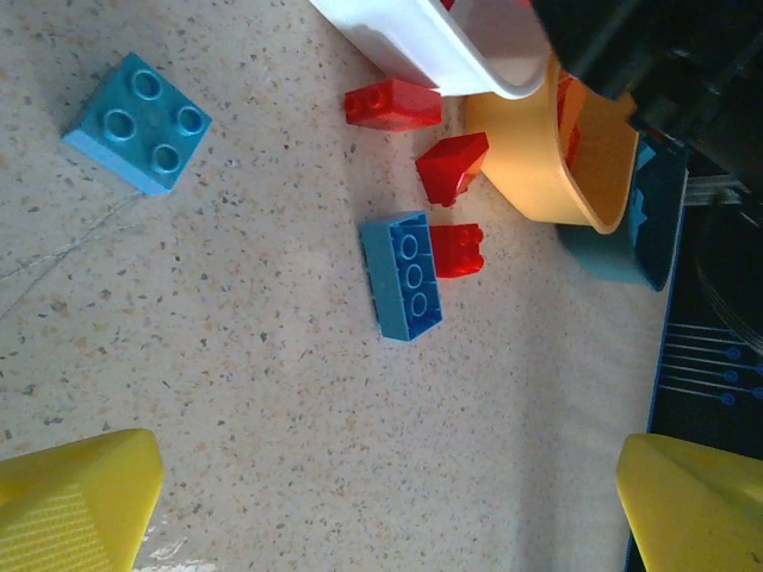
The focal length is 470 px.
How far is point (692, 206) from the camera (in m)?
0.851
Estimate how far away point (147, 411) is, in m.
0.171
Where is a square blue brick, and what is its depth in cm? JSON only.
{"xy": [137, 119], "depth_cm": 14.5}
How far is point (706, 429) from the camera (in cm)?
72.2
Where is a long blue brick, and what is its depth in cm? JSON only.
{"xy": [405, 278], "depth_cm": 24.1}
